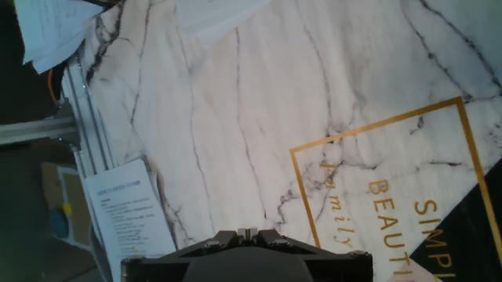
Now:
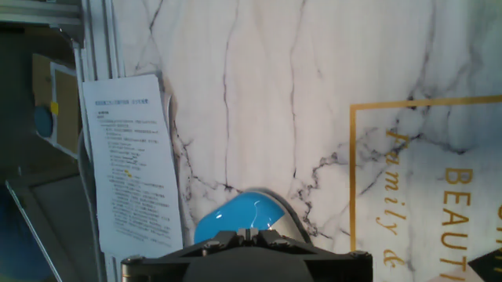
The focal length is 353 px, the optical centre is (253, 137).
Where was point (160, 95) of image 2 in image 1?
[148, 174]
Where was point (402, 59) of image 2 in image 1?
[314, 108]
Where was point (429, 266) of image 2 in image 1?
[384, 268]
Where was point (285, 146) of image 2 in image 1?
[251, 194]
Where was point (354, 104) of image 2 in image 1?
[291, 148]
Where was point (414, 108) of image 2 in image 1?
[332, 142]
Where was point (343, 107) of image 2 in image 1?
[285, 153]
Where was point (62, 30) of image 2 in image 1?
[61, 138]
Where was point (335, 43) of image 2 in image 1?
[265, 106]
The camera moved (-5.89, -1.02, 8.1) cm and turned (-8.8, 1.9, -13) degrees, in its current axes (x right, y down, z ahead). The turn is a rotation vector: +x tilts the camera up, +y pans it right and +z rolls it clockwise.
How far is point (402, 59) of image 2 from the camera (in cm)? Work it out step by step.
Match in image 1: (314, 108)
Lens distortion: small
With the camera's turn undone = (314, 108) rotated by (8.8, -1.9, 13) degrees = (315, 67)
Shift in x = 315 - 402 = -87 px
Pixels from centre = 315 - 253 = 62 px
Depth = (focal length * move right - pixels from centre * move ahead) / shift = (353 * (-5.89) - 62 * 8.1) / (-87) = (-2079.17 - 502.2) / (-87) = -2581.37 / (-87) = 29.7 cm
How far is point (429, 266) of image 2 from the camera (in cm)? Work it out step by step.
Match in image 1: (384, 268)
Lens distortion: small
With the camera's turn undone = (384, 268) rotated by (8.8, -1.9, 13) degrees = (340, 231)
Shift in x = 340 - 429 = -89 px
Pixels from centre = 340 - 253 = 87 px
Depth = (focal length * move right - pixels from centre * move ahead) / shift = (353 * (-5.89) - 87 * 8.1) / (-89) = (-2079.17 - 704.7) / (-89) = -2783.87 / (-89) = 31.3 cm
